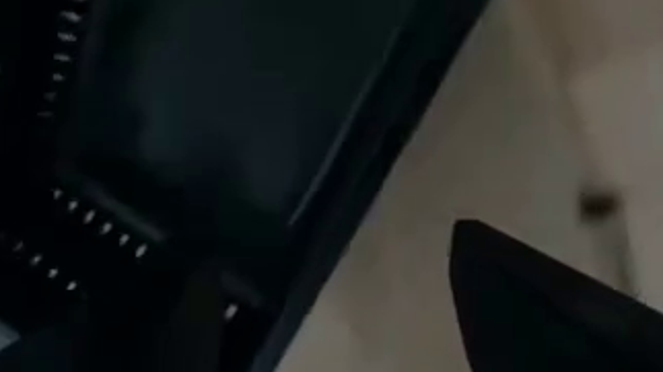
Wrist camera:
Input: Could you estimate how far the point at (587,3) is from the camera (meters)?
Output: 0.263 meters
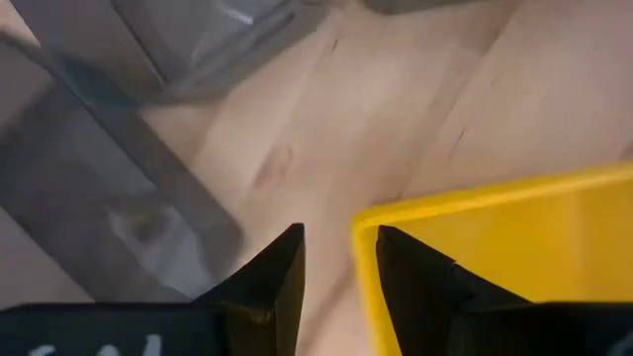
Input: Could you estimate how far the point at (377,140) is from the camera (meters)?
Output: 0.214 meters
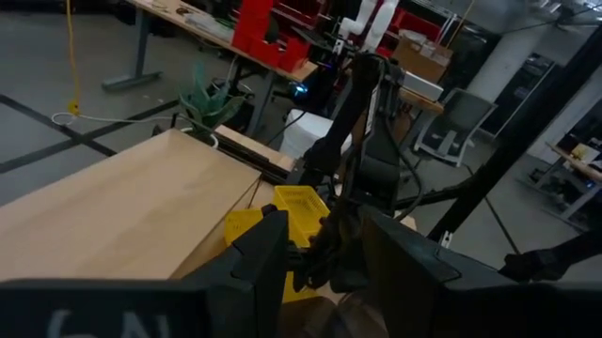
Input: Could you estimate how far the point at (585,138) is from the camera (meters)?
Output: 4.396 meters
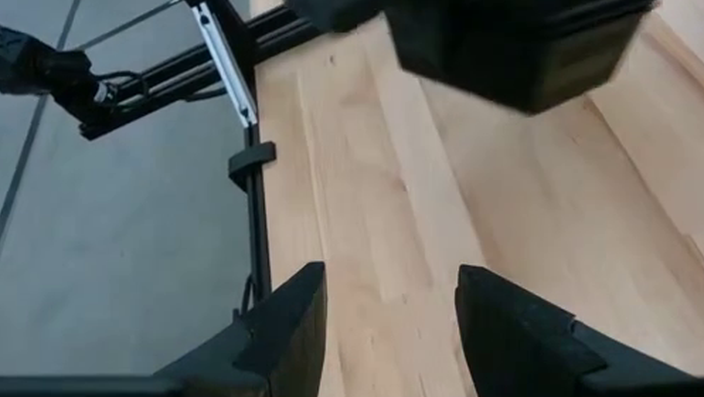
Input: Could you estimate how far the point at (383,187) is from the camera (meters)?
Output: 0.453 meters
